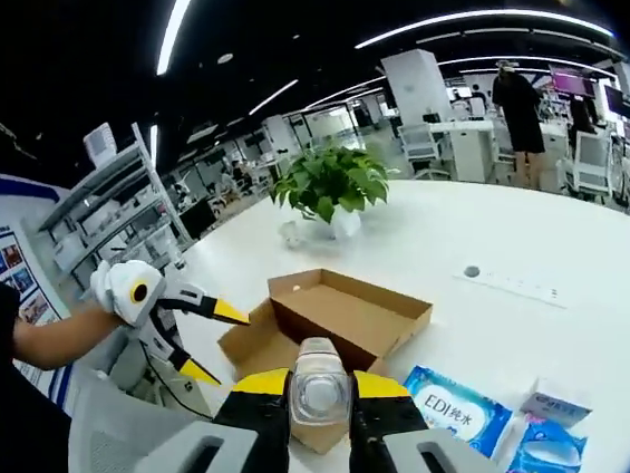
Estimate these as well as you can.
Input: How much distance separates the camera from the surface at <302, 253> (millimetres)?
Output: It's 814 millimetres away.
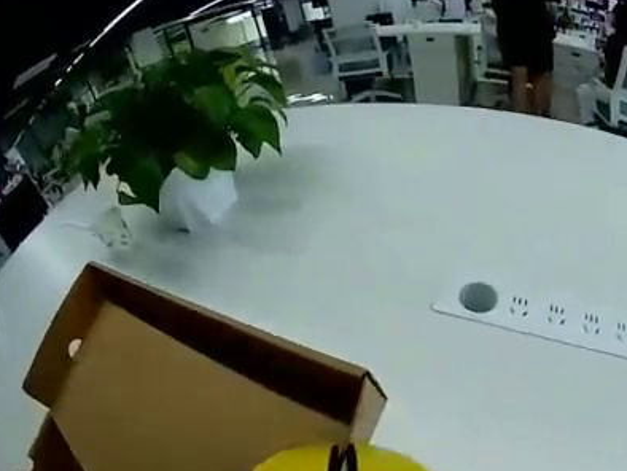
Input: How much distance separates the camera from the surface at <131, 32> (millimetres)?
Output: It's 4663 millimetres away.
